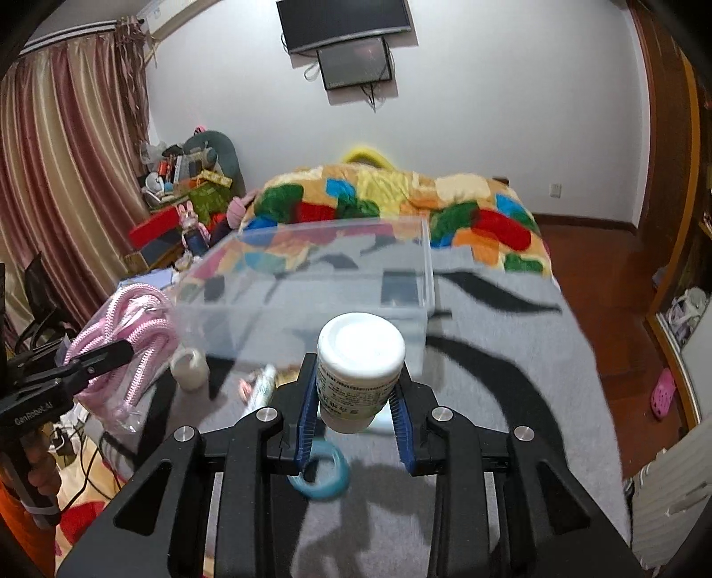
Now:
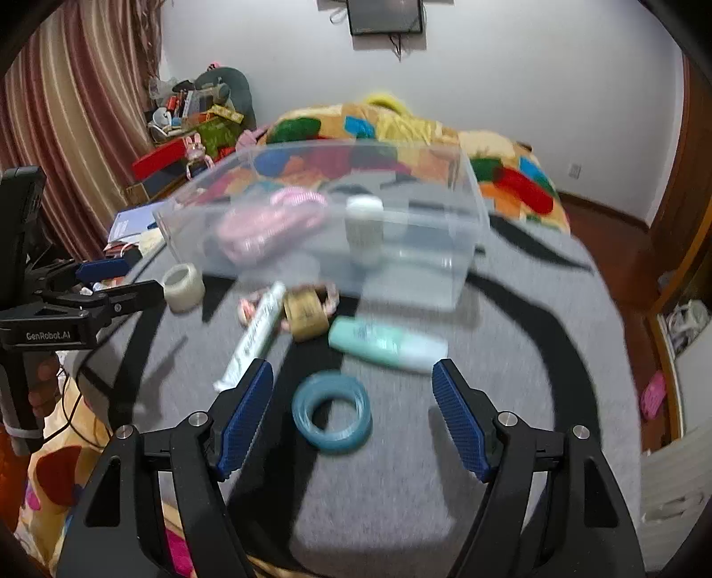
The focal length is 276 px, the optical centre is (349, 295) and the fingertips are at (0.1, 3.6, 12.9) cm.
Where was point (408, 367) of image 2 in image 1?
[378, 429]
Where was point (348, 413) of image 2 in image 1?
[332, 468]
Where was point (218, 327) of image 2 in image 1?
[223, 403]
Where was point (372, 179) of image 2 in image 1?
[354, 245]
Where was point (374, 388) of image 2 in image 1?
[352, 448]
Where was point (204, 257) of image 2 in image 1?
[205, 342]
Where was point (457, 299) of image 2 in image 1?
[422, 366]
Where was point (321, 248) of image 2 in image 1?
[305, 330]
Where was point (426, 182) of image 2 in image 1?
[404, 243]
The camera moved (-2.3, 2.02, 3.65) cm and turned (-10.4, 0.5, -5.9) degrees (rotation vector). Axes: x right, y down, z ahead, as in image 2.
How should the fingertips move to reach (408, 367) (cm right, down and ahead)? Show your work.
Same point in image 1: (378, 429)
Lens distortion: small
With the camera's turn undone = (378, 429) rotated by (10.4, -0.5, 5.9) degrees = (363, 373)
Parallax in x = 363 - 408 = -45 px
Pixels from centre = 363 - 349 = 14 px
Depth = (focal length × move right - pixels from centre × move ahead) / parallax = (276 × (-2.3) - 14 × 3.65) / (-45) = (-634.8 - 51.1) / (-45) = -685.9 / (-45) = 15.2 cm
Right of the camera ≈ 3.4 cm
Down from the camera ≈ 4.1 cm
From the fingertips = (right, down, depth) - fingertips = (3.4, 4.1, 15.2) - (0.1, 3.6, 12.9) = (3.3, 0.5, 2.3) cm
Between the fingers? no
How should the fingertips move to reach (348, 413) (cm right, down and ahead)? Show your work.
Same point in image 1: (332, 468)
Lens distortion: too large to triangulate
Depth ≈ 13.9 cm
Right of the camera ≈ 0.0 cm
Down from the camera ≈ 6.3 cm
From the fingertips = (right, down, depth) - fingertips = (0.0, 6.3, 13.9) - (0.1, 3.6, 12.9) = (-0.1, 2.7, 1.0) cm
Between the fingers? no
